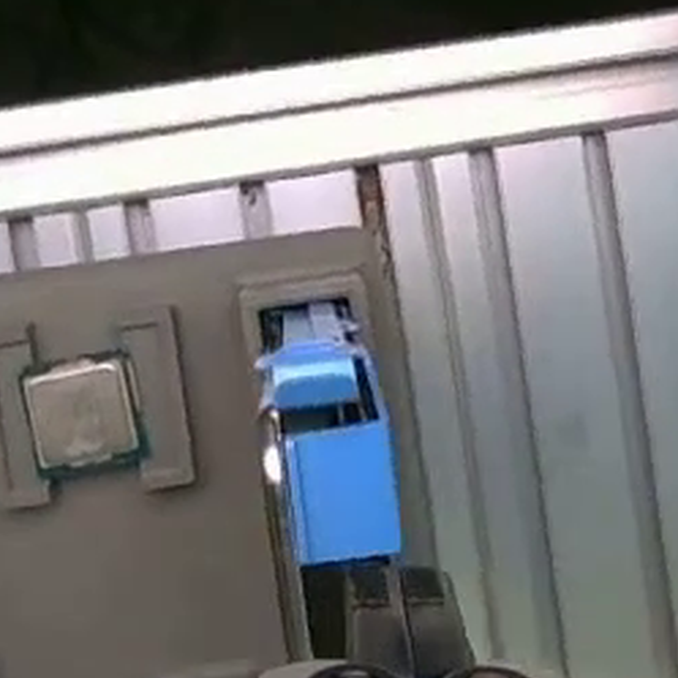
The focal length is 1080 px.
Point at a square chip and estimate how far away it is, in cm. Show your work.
Location: (83, 409)
Edge pixels: (72, 362), (90, 466)
Size in the image = sqrt((90 - 72)**2 + (466 - 362)**2) = 106 px
Actual size ~ 3.5 cm
Depth = focal length * actual size / size in the image = 1080 * 3.5 / 106 = 35.7 cm
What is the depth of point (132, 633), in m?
0.361
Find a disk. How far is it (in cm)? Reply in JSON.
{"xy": [336, 466], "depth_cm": 21.3}
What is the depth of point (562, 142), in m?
0.375
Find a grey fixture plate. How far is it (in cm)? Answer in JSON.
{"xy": [175, 619], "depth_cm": 36.1}
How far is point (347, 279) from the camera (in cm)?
34.4
